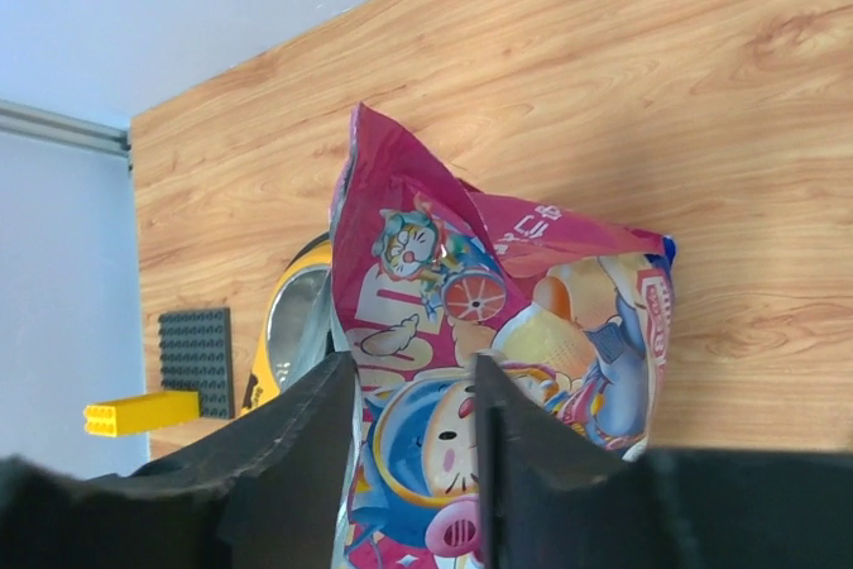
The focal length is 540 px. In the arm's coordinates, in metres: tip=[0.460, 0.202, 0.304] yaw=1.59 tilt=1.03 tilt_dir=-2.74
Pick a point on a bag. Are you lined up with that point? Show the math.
Bag: pixel (471, 272)
Going straight down, the gripper lands at: (631, 337)
Offset right in the image ≈ 0.002 m
Offset up in the image ≈ 0.028 m
Image right, in the arm's axes = (cos(yaw), sin(yaw)) = (cos(1.59), sin(1.59)) = (-0.019, 1.000)
Image up, in the arm's axes = (-sin(yaw), cos(yaw)) = (-1.000, -0.019)
Move = offset right × image right + offset up × image up = 0.002 × (-0.019, 1.000) + 0.028 × (-1.000, -0.019) = (-0.028, 0.001) m
Goal = tip + move = (0.460, 0.202) + (-0.028, 0.001) = (0.432, 0.203) m
Distance to move = √((-0.028)² + 0.001²) = 0.028 m
Lined up (within 0.02 m)? 0.028 ≥ 0.02, so no
